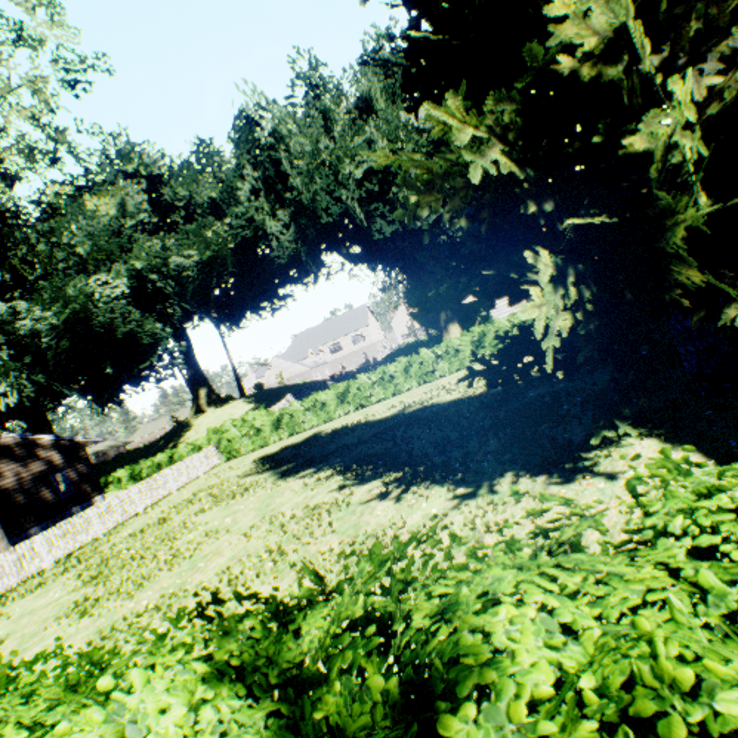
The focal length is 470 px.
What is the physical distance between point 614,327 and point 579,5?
4.15m

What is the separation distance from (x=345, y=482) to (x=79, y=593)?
762 centimetres

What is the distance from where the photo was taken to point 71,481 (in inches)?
1243

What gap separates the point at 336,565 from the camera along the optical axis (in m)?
7.61

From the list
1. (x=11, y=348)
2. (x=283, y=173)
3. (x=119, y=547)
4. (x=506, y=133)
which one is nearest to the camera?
(x=506, y=133)

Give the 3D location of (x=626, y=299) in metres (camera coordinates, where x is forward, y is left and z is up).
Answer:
(6.75, -3.81, 1.03)

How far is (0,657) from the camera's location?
299cm

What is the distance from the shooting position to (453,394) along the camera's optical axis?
19.5m

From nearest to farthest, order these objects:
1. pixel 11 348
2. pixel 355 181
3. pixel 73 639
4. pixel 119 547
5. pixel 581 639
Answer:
pixel 581 639
pixel 73 639
pixel 119 547
pixel 355 181
pixel 11 348

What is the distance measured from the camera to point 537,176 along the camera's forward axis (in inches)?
279

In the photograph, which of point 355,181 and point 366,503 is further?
point 355,181

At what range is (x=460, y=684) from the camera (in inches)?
44.0

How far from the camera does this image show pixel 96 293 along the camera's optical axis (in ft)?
121

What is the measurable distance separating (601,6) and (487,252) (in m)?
4.20

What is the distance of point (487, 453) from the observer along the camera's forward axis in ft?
32.0

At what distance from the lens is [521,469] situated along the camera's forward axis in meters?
8.20

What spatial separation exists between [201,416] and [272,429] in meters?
28.4

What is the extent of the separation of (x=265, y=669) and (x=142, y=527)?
20.1m

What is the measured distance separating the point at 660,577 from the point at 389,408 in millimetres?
21384

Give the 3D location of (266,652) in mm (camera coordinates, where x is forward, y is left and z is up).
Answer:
(2042, 419, -1183)

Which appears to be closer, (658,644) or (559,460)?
(658,644)

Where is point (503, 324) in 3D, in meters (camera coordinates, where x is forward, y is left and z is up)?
(25.43, -7.42, 2.46)
